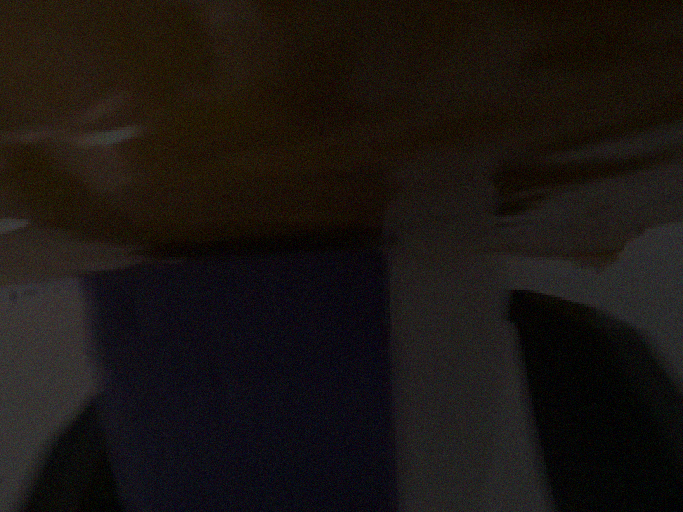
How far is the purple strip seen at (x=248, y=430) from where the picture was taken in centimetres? Roughly 6.1 centimetres
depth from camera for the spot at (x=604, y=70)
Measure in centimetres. Roughly 5.2 centimetres
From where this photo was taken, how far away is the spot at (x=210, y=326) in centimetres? Roughly 6.1 centimetres
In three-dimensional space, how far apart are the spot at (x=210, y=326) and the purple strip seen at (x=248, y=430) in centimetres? Roughly 1.1 centimetres
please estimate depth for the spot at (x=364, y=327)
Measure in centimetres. Roughly 6.2 centimetres
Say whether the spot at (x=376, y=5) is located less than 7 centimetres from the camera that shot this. Yes
